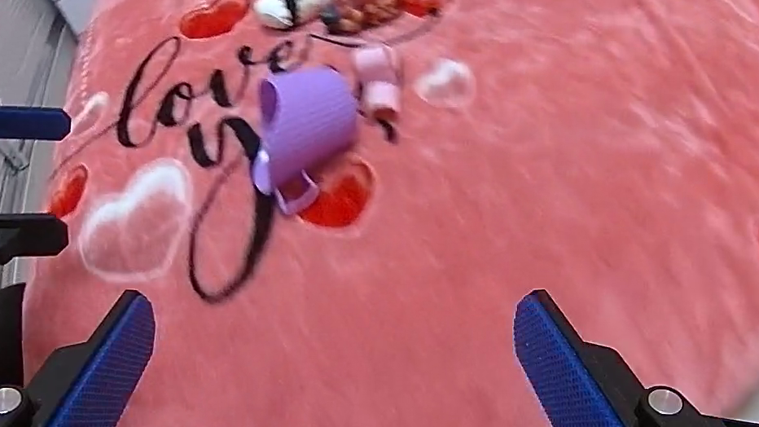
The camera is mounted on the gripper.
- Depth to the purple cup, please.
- Approx. 311 millimeters.
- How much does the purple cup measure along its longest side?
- Approx. 94 millimeters.
